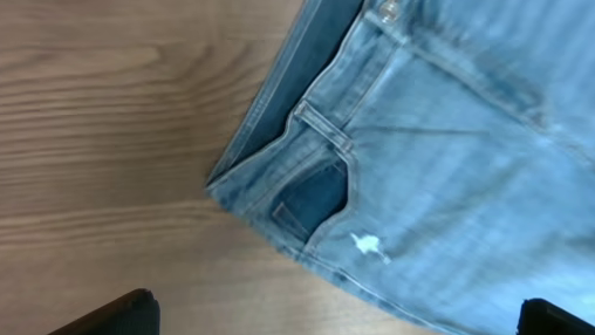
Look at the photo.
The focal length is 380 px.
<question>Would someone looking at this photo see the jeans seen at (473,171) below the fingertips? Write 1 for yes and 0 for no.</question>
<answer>0</answer>
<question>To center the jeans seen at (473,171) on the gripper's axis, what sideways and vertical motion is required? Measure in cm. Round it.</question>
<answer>Right: 12 centimeters, down: 7 centimeters</answer>
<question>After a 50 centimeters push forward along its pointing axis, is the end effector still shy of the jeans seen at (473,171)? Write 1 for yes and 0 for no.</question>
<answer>0</answer>
